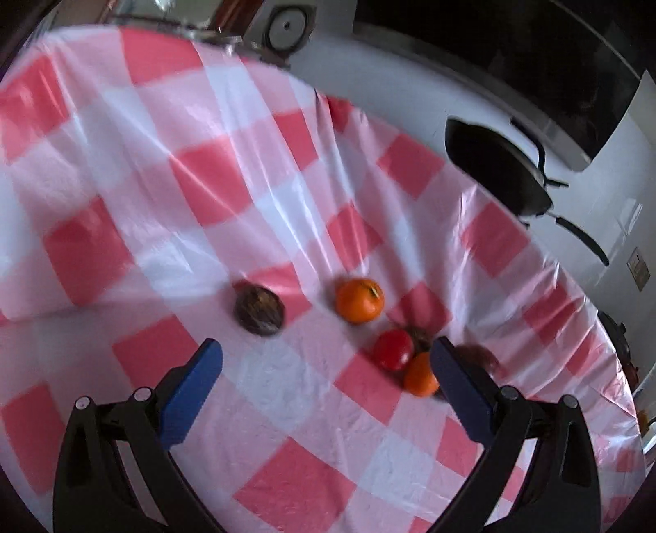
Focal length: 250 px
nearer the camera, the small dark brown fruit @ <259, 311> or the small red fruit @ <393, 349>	small dark brown fruit
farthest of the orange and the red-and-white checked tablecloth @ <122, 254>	orange
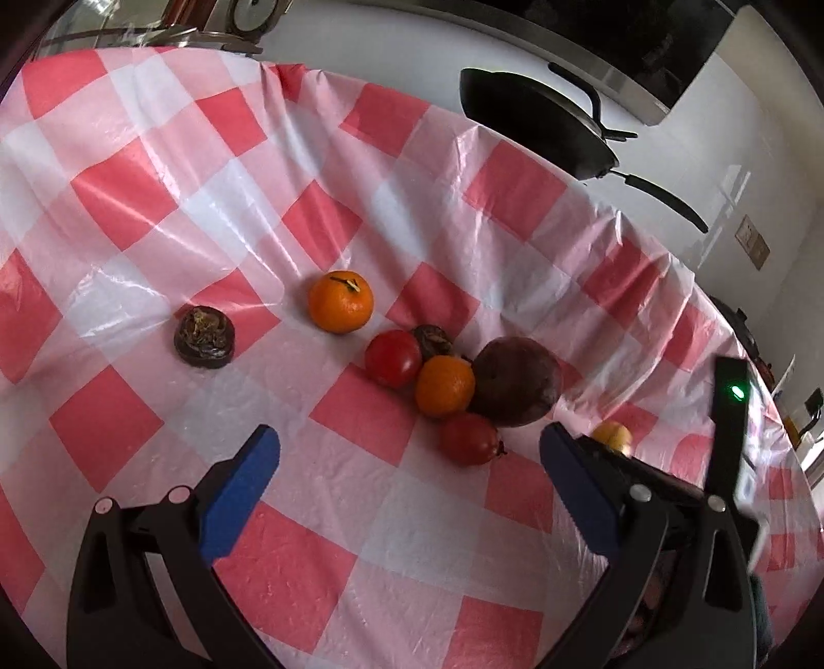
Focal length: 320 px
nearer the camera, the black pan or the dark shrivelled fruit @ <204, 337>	dark shrivelled fruit
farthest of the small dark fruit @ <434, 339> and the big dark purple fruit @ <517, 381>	small dark fruit
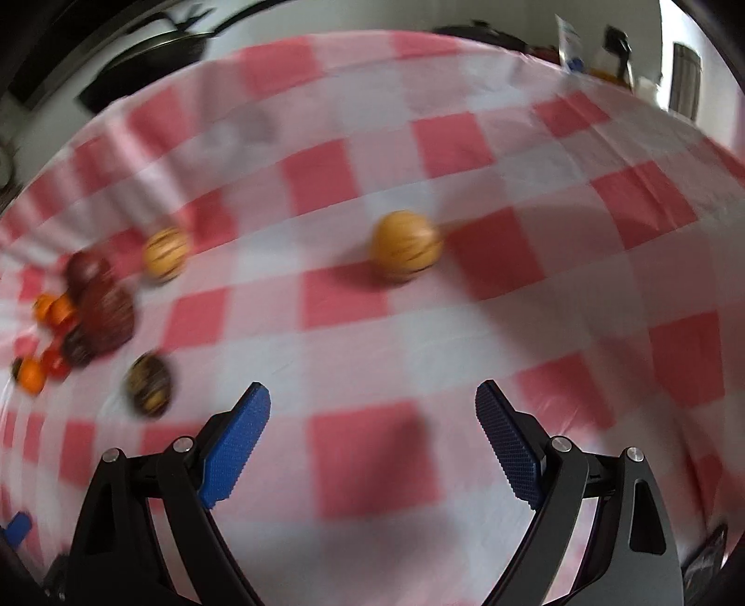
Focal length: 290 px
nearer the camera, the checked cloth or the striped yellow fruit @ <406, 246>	checked cloth
